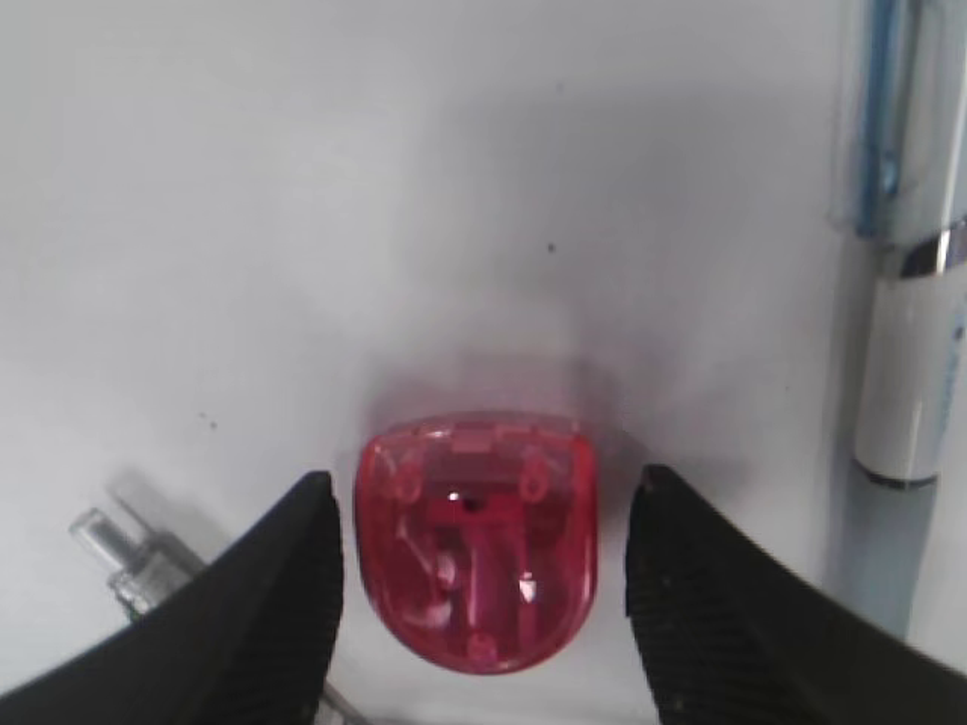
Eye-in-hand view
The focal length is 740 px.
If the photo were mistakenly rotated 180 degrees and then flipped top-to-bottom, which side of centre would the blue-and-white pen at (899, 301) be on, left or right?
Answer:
Left
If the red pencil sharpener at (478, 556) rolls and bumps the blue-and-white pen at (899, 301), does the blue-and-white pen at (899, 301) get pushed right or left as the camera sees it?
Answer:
Right
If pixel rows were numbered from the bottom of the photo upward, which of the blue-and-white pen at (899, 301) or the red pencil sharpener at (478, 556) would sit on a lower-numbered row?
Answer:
The red pencil sharpener
